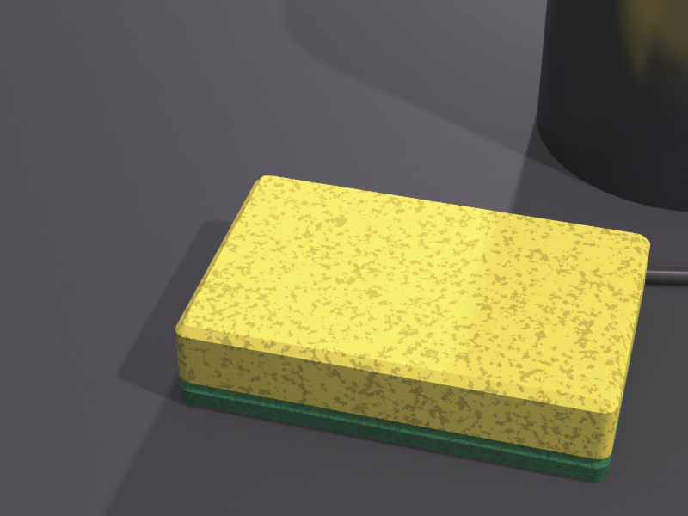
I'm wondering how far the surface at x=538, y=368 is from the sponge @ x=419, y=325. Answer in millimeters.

Approx. 30 mm.

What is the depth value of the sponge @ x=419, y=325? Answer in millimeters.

Approx. 373 mm.

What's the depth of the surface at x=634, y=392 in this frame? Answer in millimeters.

Approx. 391 mm.

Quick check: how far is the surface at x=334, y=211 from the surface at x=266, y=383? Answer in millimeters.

Approx. 56 mm.

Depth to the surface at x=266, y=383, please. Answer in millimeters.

Approx. 375 mm.

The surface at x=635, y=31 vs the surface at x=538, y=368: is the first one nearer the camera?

No.

